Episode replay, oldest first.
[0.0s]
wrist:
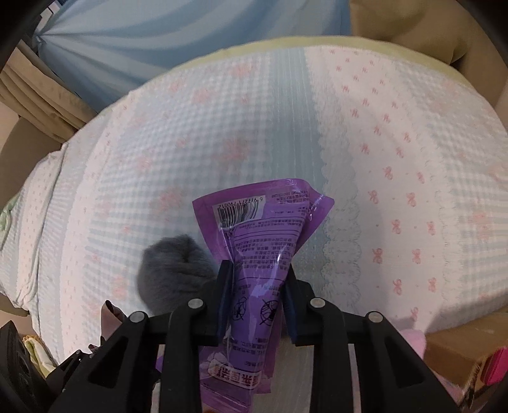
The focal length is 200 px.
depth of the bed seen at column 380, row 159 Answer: 0.173 m
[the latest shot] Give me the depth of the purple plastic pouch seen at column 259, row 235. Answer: 0.114 m
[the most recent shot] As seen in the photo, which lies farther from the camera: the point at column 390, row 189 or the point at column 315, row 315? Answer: the point at column 390, row 189
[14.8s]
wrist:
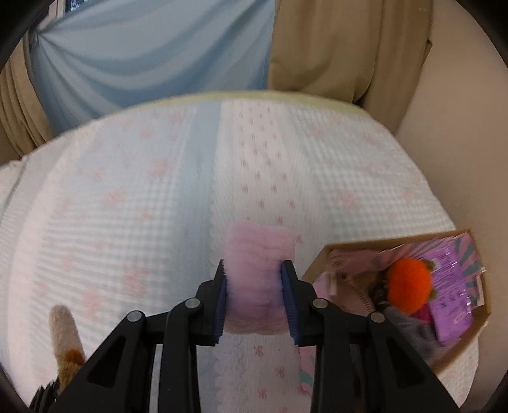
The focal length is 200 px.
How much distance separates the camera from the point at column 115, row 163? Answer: 0.333 m
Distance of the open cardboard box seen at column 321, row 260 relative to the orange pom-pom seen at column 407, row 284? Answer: 0.125 m
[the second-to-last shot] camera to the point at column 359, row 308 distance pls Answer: 0.144 m
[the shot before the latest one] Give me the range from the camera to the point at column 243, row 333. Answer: 0.089 m
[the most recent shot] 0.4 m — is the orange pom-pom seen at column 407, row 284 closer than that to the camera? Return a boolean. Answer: true
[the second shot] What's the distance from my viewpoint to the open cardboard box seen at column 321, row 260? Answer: 0.161 m
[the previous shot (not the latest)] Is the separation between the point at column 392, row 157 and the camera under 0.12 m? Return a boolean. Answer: false
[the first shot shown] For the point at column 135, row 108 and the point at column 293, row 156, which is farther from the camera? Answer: the point at column 135, row 108
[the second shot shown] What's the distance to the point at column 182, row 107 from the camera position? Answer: 0.449 m
